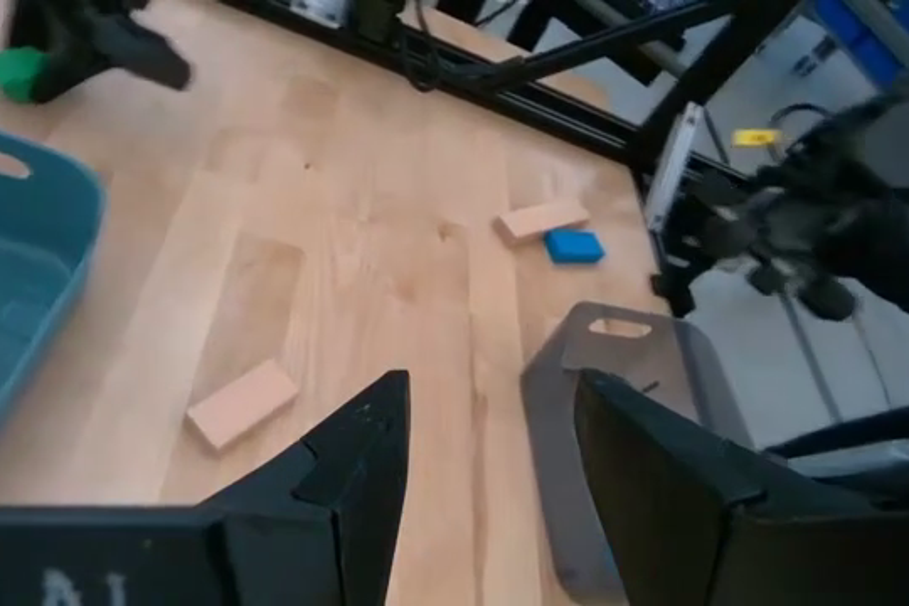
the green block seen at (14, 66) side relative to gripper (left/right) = left
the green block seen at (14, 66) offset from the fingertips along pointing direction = 31 centimeters
